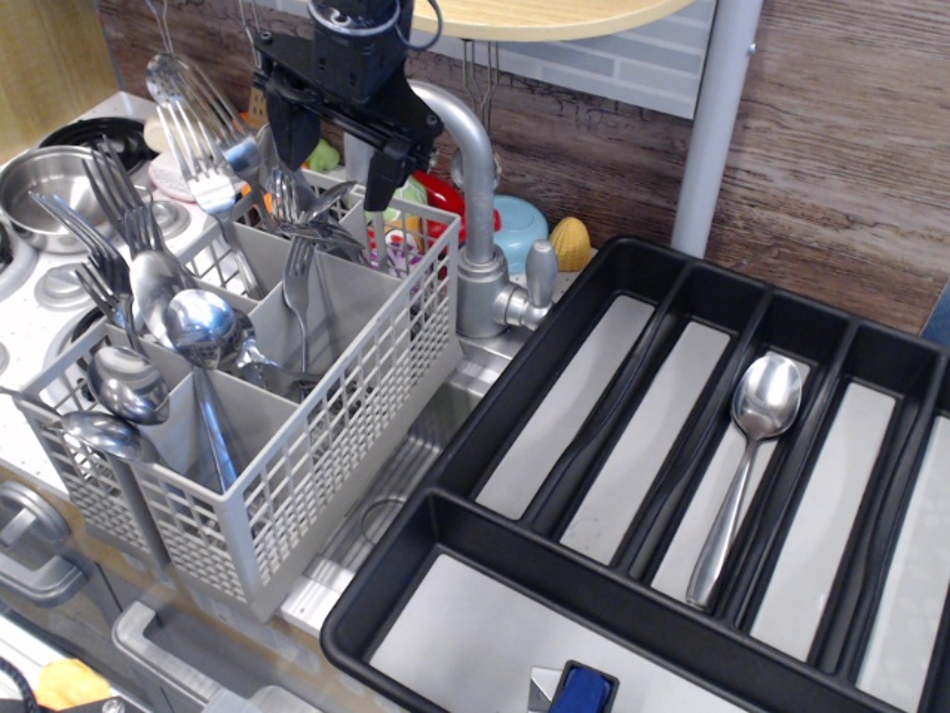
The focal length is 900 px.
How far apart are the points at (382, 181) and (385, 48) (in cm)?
6.7
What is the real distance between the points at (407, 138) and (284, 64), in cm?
6.8
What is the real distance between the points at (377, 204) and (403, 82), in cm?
6.4
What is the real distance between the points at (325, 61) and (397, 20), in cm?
4.1
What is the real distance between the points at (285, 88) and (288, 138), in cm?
2.8
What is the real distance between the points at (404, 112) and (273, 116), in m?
0.072
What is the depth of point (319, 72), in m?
0.421
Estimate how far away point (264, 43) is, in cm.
43.8
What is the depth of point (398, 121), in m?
0.427
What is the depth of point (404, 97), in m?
0.436
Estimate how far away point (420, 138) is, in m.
0.455
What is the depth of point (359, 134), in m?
0.451
